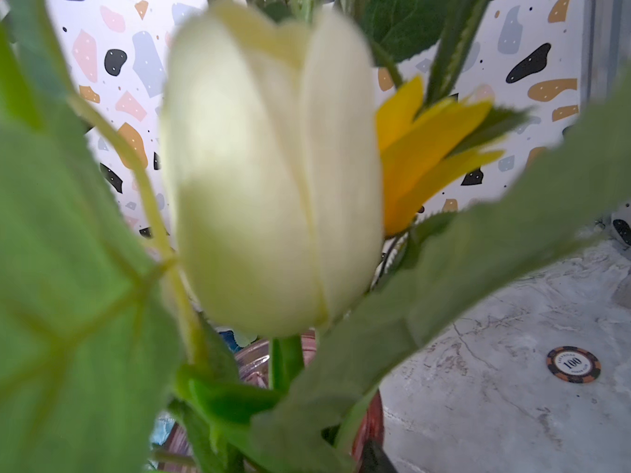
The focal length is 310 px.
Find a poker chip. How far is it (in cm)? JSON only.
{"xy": [574, 364], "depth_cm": 30.2}
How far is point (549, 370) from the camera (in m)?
0.307
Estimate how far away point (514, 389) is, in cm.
30.8
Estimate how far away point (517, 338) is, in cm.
34.5
